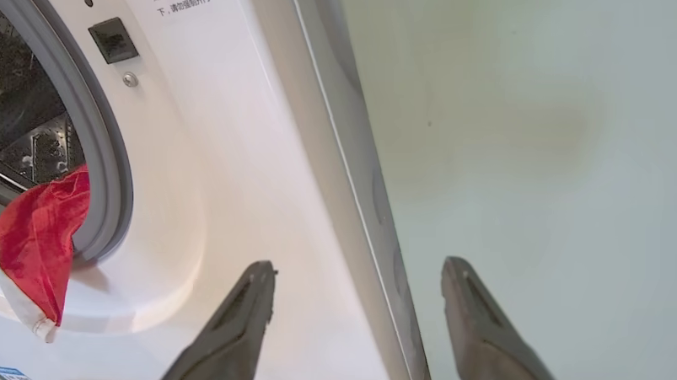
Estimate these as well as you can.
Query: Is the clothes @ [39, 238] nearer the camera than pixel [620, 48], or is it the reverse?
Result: Pixel [620, 48].
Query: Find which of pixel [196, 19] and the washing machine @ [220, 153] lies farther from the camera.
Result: The washing machine @ [220, 153].
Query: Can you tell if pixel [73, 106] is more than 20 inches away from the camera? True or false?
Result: False.
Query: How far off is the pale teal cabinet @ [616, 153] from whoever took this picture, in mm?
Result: 202 millimeters.
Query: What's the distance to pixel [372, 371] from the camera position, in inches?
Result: 14.1 inches.
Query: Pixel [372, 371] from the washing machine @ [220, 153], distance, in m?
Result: 0.238 meters.
